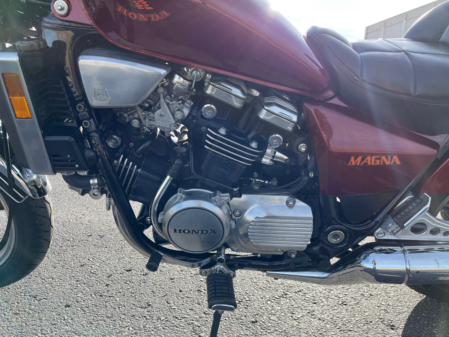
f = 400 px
25 centimetres wide hole, the round engine cover at (196, 220) pass or not -> Yep.
In the real world, how wide is the black rubber hose at (81, 181)? Tell me briefly. -> About 3.2 centimetres, judging by the image.
